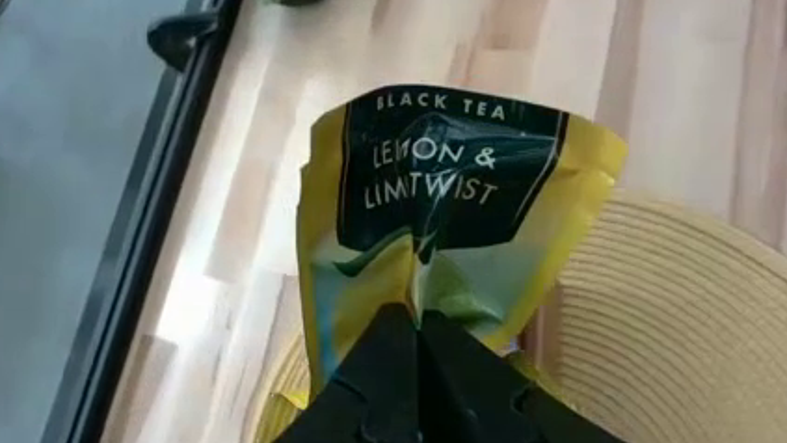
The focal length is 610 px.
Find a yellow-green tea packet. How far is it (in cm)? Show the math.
Location: (458, 177)
Edge pixels: (298, 240), (579, 240)
Span in the image = 579 - 298 = 281 px
Actual span ≈ 4.8 cm
Distance from the camera = focal length * actual span / span in the image = 610 * 4.8 / 281 = 10.4 cm
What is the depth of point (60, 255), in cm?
193.1
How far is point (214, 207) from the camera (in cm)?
47.5
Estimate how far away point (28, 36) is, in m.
2.432
